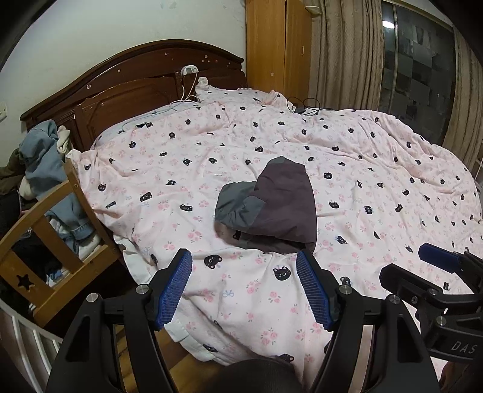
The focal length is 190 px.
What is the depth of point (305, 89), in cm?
169.0
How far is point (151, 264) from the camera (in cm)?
33.3
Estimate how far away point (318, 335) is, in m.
0.215
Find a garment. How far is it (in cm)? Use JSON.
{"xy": [272, 213], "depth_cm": 31.8}
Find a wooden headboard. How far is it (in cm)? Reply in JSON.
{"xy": [141, 78], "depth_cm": 79.6}
